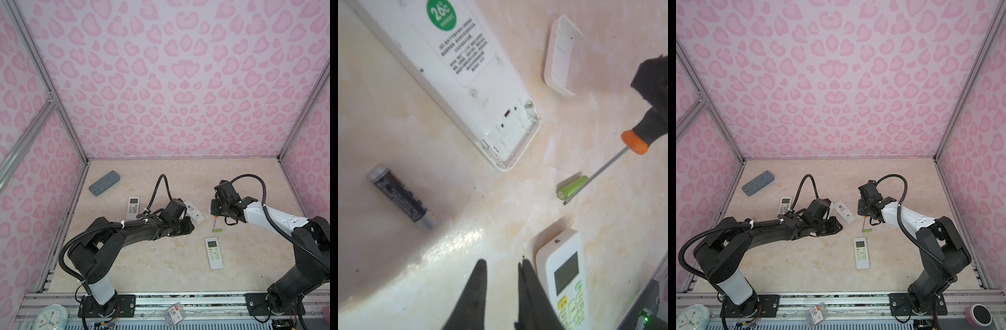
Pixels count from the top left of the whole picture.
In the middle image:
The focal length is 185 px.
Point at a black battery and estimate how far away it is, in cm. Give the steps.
Position in the image: (401, 196)
Opposite edges: (373, 169), (433, 225)
Size in pixels = √((433 − 373)² + (225 − 169)²) = 82 px
True size ≈ 4.2 cm
Depth = focal length × true size ÷ size in pixels = 185 × 4.2 ÷ 82 = 9.5 cm
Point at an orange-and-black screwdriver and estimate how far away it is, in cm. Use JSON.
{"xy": [653, 127], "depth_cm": 12.1}
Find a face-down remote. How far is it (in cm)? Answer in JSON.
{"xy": [462, 85], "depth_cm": 10.1}
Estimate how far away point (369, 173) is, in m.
0.092
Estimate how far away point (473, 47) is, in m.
0.103
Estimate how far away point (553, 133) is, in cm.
17.4
